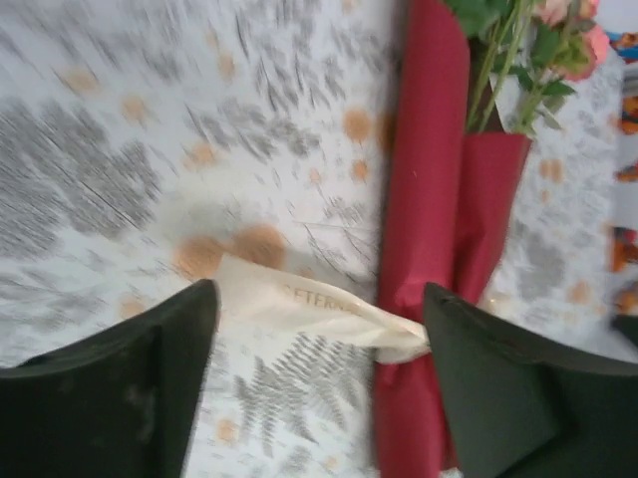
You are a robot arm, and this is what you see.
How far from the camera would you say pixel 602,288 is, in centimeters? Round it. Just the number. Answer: 71
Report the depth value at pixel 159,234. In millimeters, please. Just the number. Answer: 237
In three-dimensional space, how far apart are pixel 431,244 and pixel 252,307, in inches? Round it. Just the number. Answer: 6
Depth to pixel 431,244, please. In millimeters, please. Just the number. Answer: 319
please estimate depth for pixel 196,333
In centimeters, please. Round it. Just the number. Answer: 13
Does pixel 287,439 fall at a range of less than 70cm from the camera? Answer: yes
